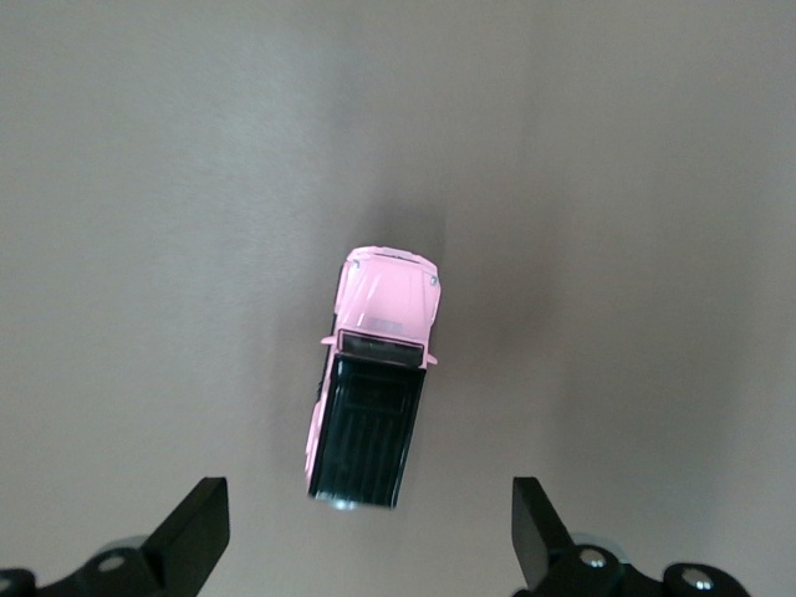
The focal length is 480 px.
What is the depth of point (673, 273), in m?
0.282
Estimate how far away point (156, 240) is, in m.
0.247
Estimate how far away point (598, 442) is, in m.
0.290
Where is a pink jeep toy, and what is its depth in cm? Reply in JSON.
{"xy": [388, 291], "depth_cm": 23.0}
